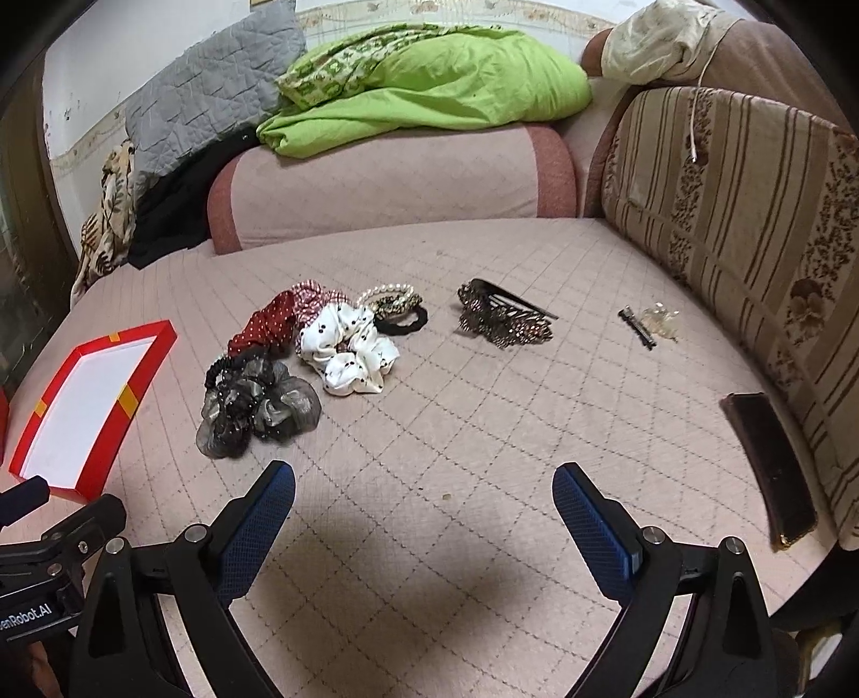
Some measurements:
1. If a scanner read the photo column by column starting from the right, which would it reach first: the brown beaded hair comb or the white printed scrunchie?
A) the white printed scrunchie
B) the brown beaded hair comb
B
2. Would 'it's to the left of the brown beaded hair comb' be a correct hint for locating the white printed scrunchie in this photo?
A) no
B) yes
B
